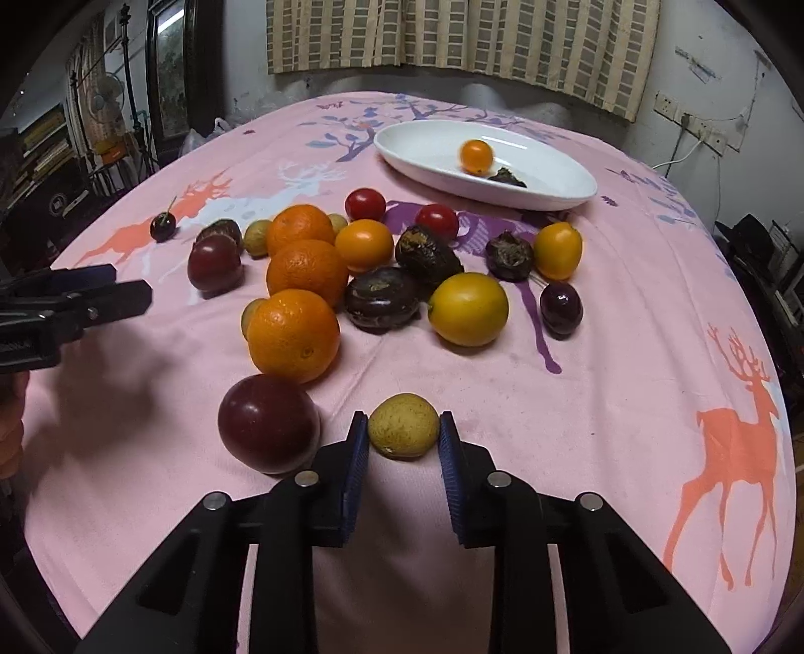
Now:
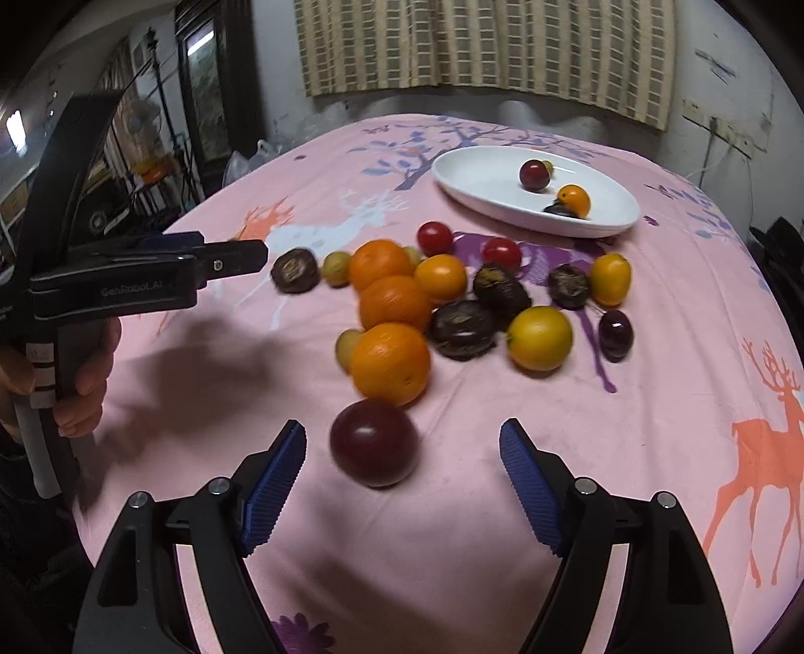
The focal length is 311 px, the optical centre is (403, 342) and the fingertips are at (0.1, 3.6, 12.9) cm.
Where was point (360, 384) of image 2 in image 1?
[254, 356]
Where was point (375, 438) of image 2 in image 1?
[261, 418]
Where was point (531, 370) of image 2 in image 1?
[459, 344]
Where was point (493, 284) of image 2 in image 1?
[415, 248]
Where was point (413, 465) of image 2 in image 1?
[313, 450]
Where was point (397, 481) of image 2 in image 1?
[293, 468]
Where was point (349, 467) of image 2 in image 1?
[237, 451]
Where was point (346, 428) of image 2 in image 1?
[232, 406]
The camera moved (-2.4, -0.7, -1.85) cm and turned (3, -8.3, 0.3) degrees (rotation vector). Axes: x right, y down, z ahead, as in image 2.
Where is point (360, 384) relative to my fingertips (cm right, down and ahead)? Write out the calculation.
Same point in image 1: (254, 356)
Lens distortion: too large to triangulate
Depth: about 14.9 cm
Right of the camera = (x - centre x) * depth / focal length = (360 - 403) * 14.9 / 311 = -2.1 cm
Down from the camera = (y - centre y) * depth / focal length = (384 - 342) * 14.9 / 311 = 2.0 cm
Offset = (right, down, depth) - fingertips = (-2.1, 2.0, 14.9) - (0.1, 3.6, 12.9) = (-2.2, -1.6, 2.0) cm
Would the fingertips close on that exact spot? no
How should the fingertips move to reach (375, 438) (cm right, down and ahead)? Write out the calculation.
Same point in image 1: (261, 418)
Lens distortion: too large to triangulate
Depth: about 12.0 cm
Right of the camera = (x - centre x) * depth / focal length = (375 - 403) * 12.0 / 311 = -1.1 cm
Down from the camera = (y - centre y) * depth / focal length = (438 - 342) * 12.0 / 311 = 3.7 cm
Offset = (right, down, depth) - fingertips = (-1.1, 3.7, 12.0) - (0.1, 3.6, 12.9) = (-1.2, 0.1, -0.9) cm
Would the fingertips close on that exact spot? yes
